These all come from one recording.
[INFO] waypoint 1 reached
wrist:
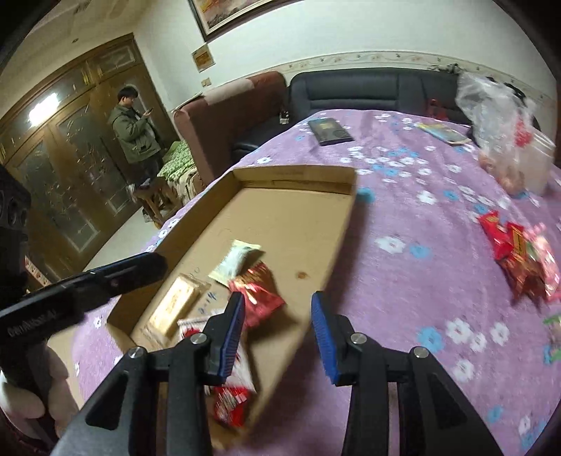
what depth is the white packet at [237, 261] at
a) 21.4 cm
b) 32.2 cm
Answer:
a
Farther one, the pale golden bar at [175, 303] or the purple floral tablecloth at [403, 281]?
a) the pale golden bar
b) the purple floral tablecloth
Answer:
a
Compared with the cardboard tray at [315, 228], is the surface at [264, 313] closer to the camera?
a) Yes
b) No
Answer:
a
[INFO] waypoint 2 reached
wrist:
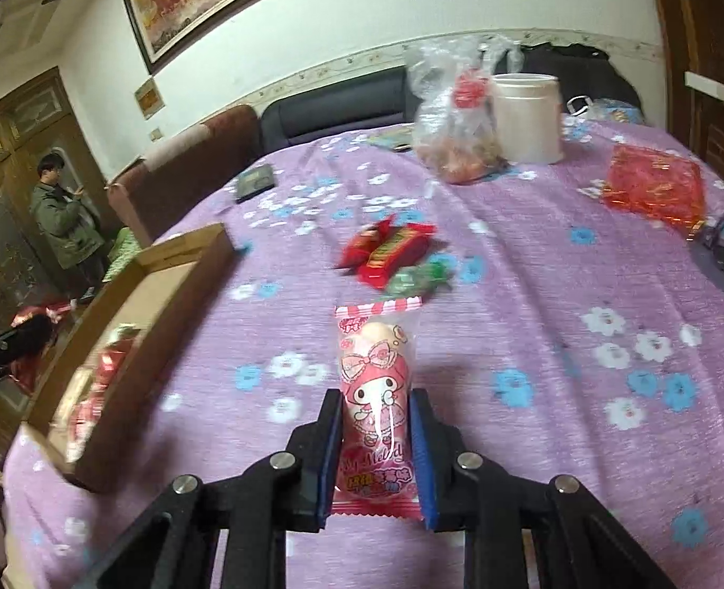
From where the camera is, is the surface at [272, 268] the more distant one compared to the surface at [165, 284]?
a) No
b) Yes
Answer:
a
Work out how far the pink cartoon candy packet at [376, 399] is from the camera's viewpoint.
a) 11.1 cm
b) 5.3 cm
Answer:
a
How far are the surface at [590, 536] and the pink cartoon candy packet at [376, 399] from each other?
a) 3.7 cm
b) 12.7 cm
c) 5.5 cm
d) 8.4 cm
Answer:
d
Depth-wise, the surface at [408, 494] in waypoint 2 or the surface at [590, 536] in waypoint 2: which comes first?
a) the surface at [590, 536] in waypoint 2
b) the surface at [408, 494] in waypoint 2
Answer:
a
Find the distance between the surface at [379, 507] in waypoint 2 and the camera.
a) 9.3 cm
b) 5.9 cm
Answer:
a
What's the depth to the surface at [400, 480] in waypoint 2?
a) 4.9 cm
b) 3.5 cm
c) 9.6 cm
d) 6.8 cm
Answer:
c
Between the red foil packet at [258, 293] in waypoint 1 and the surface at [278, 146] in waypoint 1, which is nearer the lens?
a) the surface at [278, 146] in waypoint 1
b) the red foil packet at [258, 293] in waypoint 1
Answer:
b
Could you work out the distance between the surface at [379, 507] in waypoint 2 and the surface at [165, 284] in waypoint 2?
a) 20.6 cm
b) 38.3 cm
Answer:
b
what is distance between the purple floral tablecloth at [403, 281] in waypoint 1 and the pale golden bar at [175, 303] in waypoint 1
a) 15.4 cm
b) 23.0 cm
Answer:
b
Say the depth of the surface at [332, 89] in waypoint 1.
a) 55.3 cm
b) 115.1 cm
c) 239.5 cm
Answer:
b
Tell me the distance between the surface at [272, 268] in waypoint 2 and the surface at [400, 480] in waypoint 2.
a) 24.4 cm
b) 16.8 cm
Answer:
a
